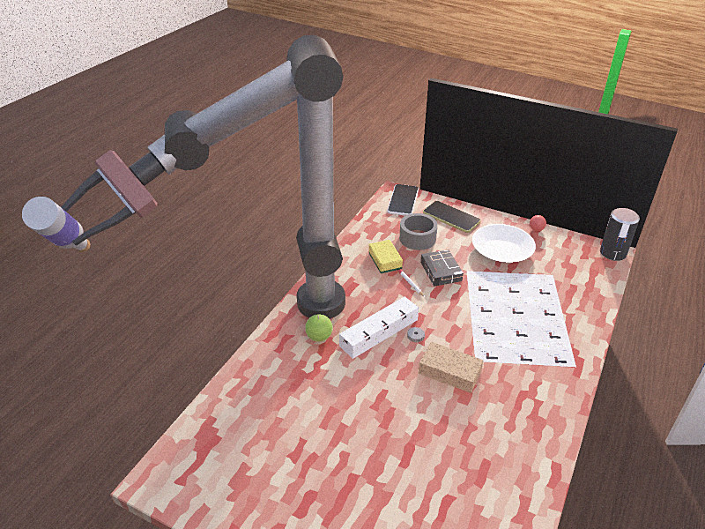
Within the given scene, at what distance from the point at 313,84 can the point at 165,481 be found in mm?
746

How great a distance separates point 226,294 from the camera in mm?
2461

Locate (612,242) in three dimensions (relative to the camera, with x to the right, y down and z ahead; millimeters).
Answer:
(642, -56, 1595)

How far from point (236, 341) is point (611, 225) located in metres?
1.302

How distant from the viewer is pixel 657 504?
1.794 metres

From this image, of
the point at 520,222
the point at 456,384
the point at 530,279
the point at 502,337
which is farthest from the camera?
the point at 520,222

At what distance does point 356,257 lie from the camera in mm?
1637

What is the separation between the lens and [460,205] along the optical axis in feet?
5.951

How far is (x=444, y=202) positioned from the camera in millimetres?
1827

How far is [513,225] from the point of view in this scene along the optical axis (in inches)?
68.63

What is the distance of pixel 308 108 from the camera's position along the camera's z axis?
115.4 cm

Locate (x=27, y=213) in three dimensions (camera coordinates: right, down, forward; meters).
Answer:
(-0.563, -0.088, 1.118)

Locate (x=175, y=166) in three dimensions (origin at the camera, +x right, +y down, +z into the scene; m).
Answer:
(-0.348, -0.194, 1.271)

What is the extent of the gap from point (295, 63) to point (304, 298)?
557mm

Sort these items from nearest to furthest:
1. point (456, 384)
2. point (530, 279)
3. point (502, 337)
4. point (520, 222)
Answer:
point (456, 384) → point (502, 337) → point (530, 279) → point (520, 222)

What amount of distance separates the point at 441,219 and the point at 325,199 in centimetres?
55.3

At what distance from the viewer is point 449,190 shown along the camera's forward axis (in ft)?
7.309

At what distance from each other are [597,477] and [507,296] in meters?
0.720

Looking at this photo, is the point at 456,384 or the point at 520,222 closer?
the point at 456,384

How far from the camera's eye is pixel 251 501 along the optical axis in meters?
1.119

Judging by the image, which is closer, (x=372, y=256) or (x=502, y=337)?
(x=502, y=337)

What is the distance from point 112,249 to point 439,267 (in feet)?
5.364
